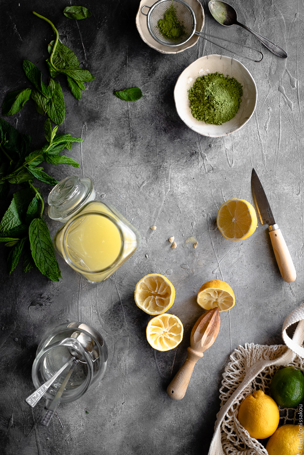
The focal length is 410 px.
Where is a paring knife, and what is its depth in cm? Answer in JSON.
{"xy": [273, 230], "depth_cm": 63.9}
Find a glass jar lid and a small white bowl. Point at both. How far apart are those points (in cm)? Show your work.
Glass jar lid: at (70, 197), depth ≈ 58.2 cm
Small white bowl: at (225, 70), depth ≈ 63.4 cm
Gap in the image plane ≈ 30.9 cm
Depth gap = 63.4 - 58.2 = 5.2 cm
Straight-line distance = sqrt(gap in the image plane^2 + depth gap^2) = sqrt(30.9^2 + 5.2^2) = 31.3 cm
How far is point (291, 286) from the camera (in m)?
0.651
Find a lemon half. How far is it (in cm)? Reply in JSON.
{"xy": [154, 294], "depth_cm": 62.7}
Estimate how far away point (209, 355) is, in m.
0.641
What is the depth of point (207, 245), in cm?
64.8
